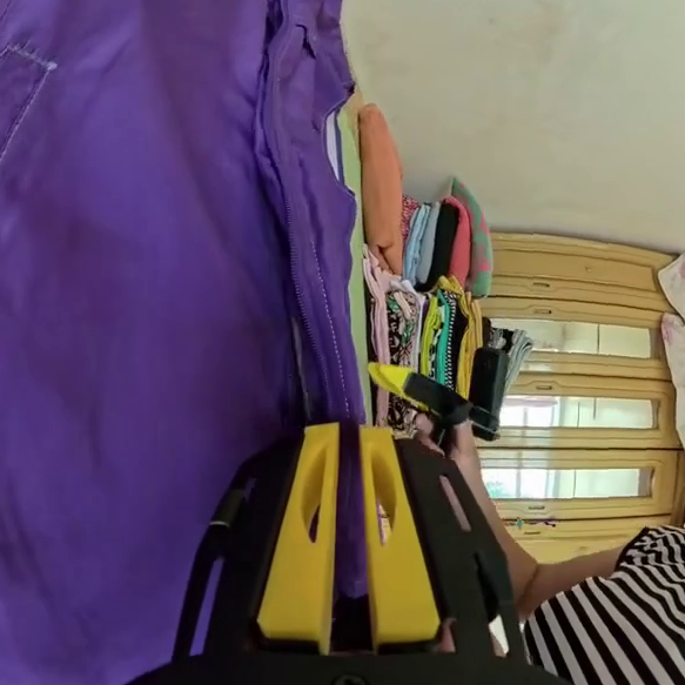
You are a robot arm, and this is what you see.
For the log: distance between the spot at pixel 625,320 and the spot at pixel 388,595 (feet)? Reply in plain English.
Approximately 6.5 feet.

Find the depth of the spot at pixel 514,303. Give it in feet. Reply in plain English.
5.0 feet from the camera.

how far away is the spot at pixel 525,481 from the camera in this shot
Give it in feet. Reply in plain English.
4.7 feet, roughly.

